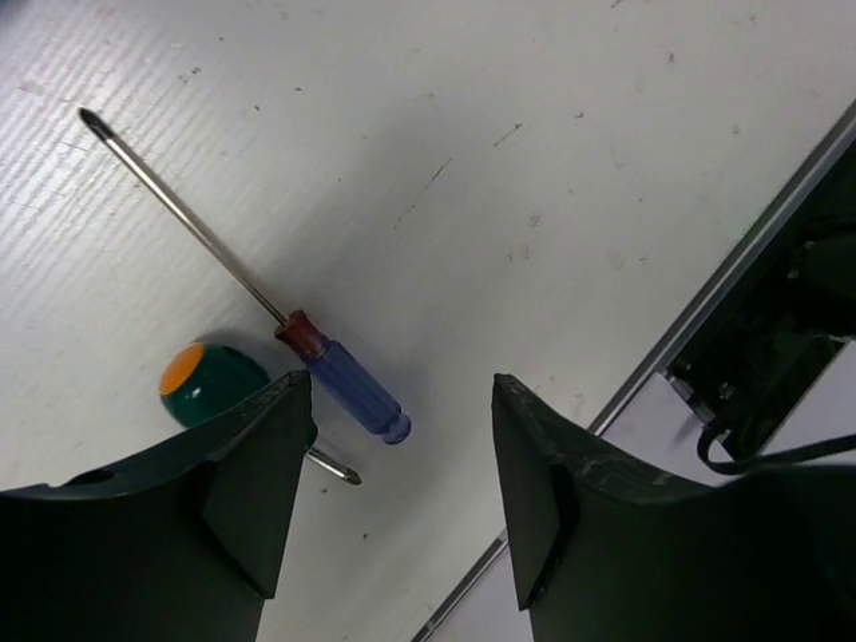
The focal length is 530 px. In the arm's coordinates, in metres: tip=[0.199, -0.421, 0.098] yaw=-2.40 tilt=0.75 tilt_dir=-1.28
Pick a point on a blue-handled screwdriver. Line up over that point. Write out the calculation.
Blue-handled screwdriver: pixel (343, 384)
Where the gripper would land: (336, 326)
Gap right in the picture: about 0.000 m
Gap up in the picture: about -0.023 m
Picture right, in the arm's axes = (cos(yaw), sin(yaw)) = (cos(-2.40), sin(-2.40)) = (-0.737, -0.675)
Picture up, in the arm's axes = (-sin(yaw), cos(yaw)) = (0.675, -0.737)
Move = gap right * picture right + gap up * picture up = 0.000 * (-0.737, -0.675) + (-0.023) * (0.675, -0.737) = (-0.016, 0.017) m
New position = tip + move = (0.199, -0.421) + (-0.016, 0.017) = (0.183, -0.404) m
Length of the move = sqrt((-0.016)^2 + 0.017^2) = 0.023 m
Already lined up (within 0.02 m)? 0.023 >= 0.02, so no
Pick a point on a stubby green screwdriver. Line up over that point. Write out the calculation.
Stubby green screwdriver: pixel (203, 383)
Where the gripper would land: (336, 326)
Gap right in the picture: about -0.053 m
Gap up in the picture: about -0.010 m
Picture right, in the arm's axes = (cos(yaw), sin(yaw)) = (cos(-2.40), sin(-2.40)) = (-0.737, -0.675)
Picture up, in the arm's axes = (-sin(yaw), cos(yaw)) = (0.675, -0.737)
Move = gap right * picture right + gap up * picture up = -0.053 * (-0.737, -0.675) + (-0.010) * (0.675, -0.737) = (0.032, 0.043) m
New position = tip + move = (0.199, -0.421) + (0.032, 0.043) = (0.231, -0.378) m
Length of the move = sqrt(0.032^2 + 0.043^2) = 0.054 m
Already lined up (within 0.02 m)? 0.054 >= 0.02, so no
